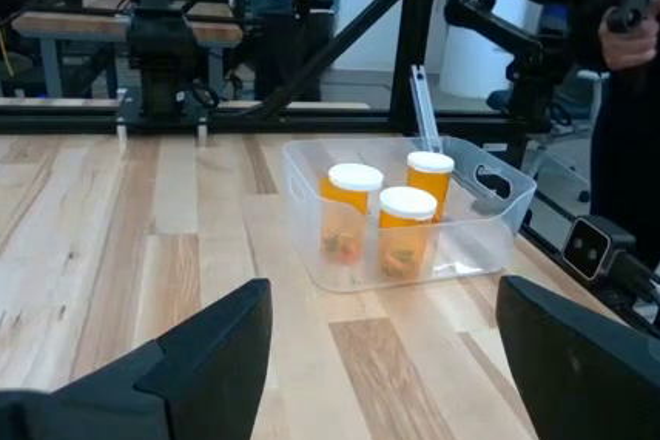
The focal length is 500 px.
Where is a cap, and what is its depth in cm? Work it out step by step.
Location: (431, 162)
Endpoints: (407, 162), (454, 162)
Apparent size = 454 − 407 = 47 px
Real size ≈ 4.1 cm
Depth = focal length × real size ÷ apparent size = 500 × 4.1 ÷ 47 = 43.6 cm
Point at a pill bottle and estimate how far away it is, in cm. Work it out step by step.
Location: (407, 203)
Endpoints: (405, 280), (409, 188)
Apparent size = √((409 − 405)² + (280 − 188)²) = 92 px
Real size ≈ 7.5 cm
Depth = focal length × real size ÷ apparent size = 500 × 7.5 ÷ 92 = 40.8 cm
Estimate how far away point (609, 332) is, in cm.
7.5
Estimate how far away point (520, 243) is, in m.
0.50
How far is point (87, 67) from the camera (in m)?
2.69
